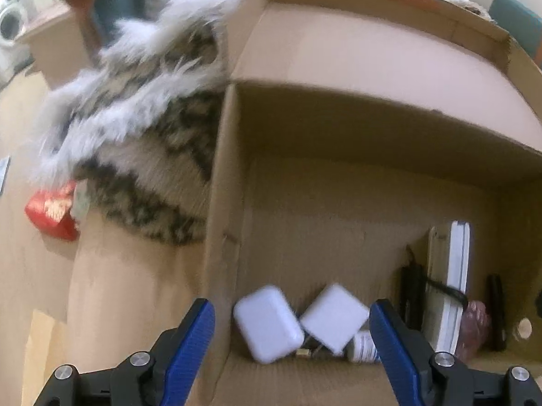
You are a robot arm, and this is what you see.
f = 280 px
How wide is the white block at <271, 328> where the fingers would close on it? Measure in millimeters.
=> 42
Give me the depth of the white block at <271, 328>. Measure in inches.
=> 7.9
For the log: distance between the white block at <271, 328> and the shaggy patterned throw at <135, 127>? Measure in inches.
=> 7.6
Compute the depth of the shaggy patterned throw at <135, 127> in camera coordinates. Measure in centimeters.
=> 19.7
